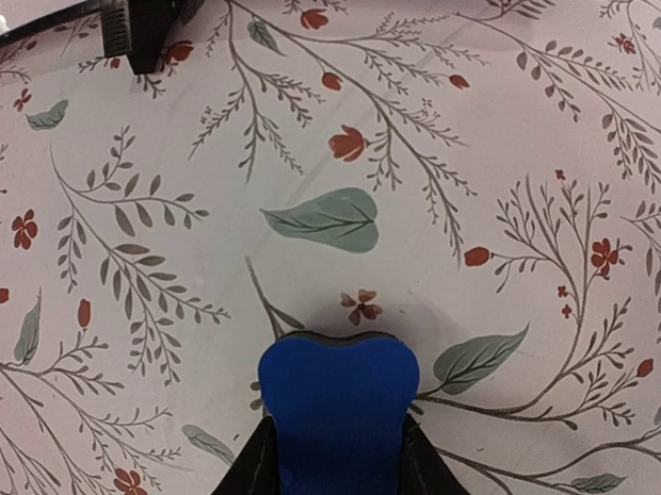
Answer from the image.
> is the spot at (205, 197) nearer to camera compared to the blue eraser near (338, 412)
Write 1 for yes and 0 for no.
0
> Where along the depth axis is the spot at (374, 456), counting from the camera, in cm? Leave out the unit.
7.7
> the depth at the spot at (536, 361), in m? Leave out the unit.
0.097
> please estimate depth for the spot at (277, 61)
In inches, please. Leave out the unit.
4.5
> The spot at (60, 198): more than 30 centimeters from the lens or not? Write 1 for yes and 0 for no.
0
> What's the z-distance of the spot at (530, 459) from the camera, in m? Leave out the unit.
0.092
